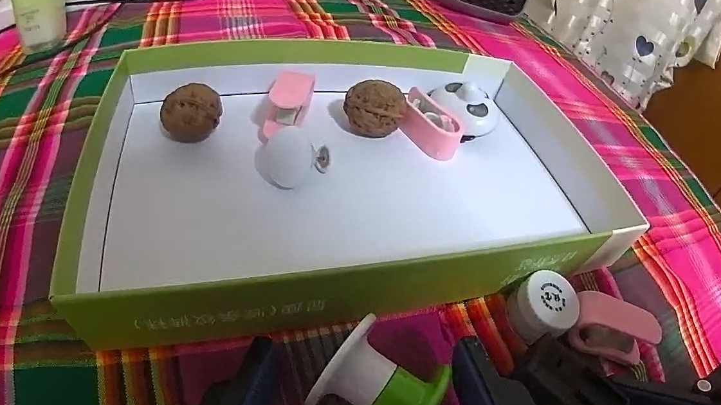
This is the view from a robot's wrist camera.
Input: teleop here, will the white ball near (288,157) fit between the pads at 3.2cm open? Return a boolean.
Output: true
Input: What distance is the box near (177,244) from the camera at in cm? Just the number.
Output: 14.1
